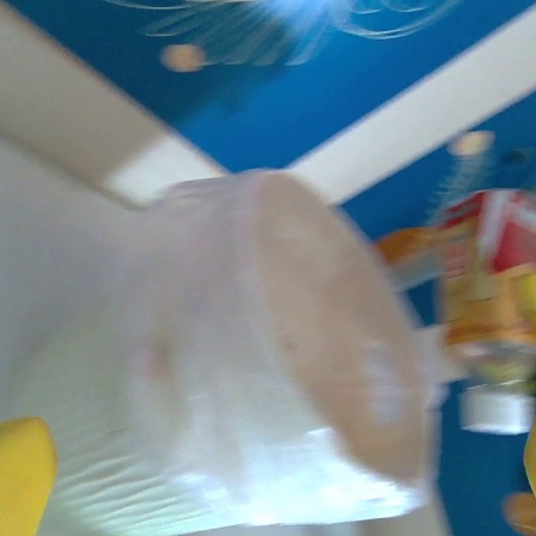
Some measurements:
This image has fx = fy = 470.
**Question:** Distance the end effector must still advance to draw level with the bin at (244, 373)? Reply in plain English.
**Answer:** The approach-axis offset between the TCP and the bin at (244, 373) is 12.6 centimeters.

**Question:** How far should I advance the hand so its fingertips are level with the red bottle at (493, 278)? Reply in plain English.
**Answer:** Looking down the gripper's axis, the fingertips are behind the red bottle at (493, 278) by 15.4 centimeters.

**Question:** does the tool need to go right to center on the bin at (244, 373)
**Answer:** No

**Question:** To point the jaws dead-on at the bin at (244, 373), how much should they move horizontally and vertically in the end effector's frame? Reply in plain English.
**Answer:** To line the gripper up with the bin at (244, 373) in its own frame, it should move 2.1 centimeters to the left and 8.5 centimeters down.

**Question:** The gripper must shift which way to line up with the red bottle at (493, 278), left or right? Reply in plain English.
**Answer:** To line up with the red bottle at (493, 278), the gripper must shift right.

